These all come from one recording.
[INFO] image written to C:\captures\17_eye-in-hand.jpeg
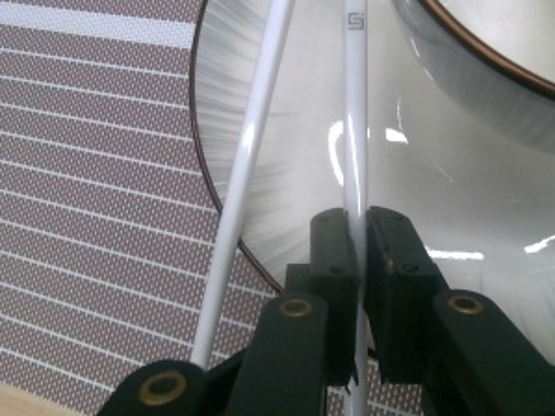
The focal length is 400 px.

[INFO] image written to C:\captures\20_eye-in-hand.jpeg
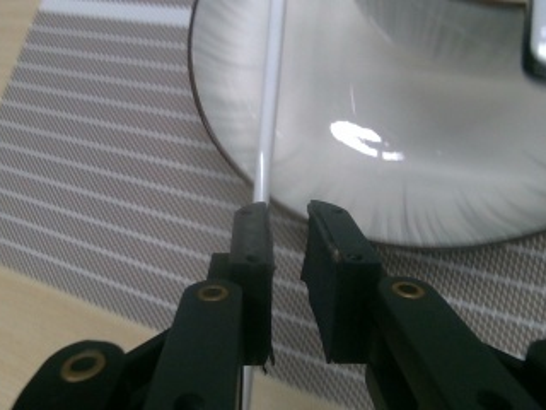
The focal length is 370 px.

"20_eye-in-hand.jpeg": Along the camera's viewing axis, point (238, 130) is 0.153 meters out.
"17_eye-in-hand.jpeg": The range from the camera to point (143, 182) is 0.171 meters.
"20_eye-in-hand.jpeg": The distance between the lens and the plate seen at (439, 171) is 0.147 meters.
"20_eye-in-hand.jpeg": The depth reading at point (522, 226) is 0.117 meters.
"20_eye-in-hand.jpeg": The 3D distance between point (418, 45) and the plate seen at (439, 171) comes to 0.056 meters.
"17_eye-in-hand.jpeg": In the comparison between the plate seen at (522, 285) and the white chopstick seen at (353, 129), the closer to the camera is the white chopstick.
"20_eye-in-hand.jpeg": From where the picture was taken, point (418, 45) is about 0.159 meters away.
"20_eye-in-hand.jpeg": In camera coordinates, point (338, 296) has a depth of 0.074 meters.
